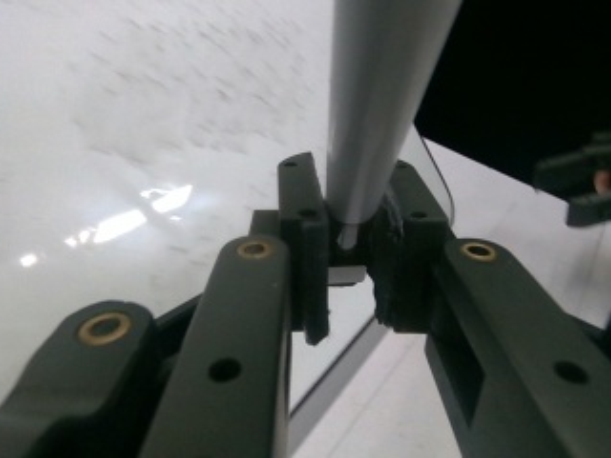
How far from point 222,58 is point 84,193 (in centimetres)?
11.8

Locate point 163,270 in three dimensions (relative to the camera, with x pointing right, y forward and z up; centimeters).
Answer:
(-6.3, 18.4, -1.8)

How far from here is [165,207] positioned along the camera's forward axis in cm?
19.3

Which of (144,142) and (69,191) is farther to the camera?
(144,142)

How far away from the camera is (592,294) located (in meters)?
0.366

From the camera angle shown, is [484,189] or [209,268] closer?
[209,268]

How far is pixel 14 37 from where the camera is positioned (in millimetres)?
172

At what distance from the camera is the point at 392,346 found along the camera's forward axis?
0.935ft

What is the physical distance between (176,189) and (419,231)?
145 mm

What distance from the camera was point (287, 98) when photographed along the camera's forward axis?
10.54 inches

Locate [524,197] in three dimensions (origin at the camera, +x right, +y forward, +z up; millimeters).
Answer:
(264, 492, 38)

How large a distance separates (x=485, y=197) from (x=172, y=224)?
1.289 ft

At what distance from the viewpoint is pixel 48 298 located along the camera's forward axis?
15.4 centimetres

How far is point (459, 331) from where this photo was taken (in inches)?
3.03

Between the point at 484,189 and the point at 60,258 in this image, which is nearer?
the point at 60,258

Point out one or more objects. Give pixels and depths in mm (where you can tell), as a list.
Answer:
- board (104, 144): 183 mm
- grey marker (382, 105)

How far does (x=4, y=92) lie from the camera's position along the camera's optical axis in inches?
6.45

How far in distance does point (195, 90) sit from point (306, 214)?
16.2 centimetres
